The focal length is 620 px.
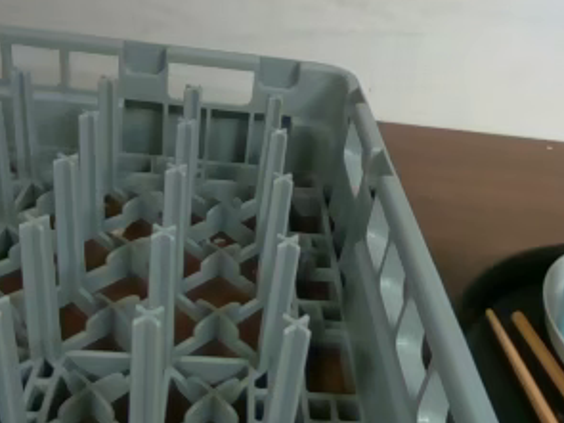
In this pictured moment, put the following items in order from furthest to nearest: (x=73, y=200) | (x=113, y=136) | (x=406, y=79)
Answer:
(x=406, y=79)
(x=113, y=136)
(x=73, y=200)

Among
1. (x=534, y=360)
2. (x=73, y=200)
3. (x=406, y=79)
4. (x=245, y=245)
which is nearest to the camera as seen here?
(x=73, y=200)

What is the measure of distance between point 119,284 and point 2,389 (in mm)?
135

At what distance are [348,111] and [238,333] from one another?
0.172 meters

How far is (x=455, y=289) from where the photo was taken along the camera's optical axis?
0.410m

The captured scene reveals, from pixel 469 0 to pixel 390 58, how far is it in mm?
90

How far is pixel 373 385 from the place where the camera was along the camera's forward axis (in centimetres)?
28.0

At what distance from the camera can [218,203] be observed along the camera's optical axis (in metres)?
0.430

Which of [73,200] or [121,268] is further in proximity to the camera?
[121,268]

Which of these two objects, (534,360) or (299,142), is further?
(299,142)

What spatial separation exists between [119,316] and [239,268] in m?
0.080

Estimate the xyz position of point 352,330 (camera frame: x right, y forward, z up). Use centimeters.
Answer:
(3.8, 32.7, -6.2)

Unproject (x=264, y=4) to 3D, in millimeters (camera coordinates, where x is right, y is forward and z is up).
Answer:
(-15, 571, 191)

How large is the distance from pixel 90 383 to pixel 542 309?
280mm

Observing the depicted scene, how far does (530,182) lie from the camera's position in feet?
1.850

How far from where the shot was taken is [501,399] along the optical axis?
1.084ft

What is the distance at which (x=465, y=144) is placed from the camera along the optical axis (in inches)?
24.29

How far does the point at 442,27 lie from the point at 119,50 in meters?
0.316

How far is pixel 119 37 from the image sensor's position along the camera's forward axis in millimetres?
583

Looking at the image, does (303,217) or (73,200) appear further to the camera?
(303,217)

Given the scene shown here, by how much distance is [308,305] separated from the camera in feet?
1.161

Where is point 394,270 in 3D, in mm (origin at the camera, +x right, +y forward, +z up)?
(53, 287, -27)

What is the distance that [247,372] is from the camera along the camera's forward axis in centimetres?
30.8
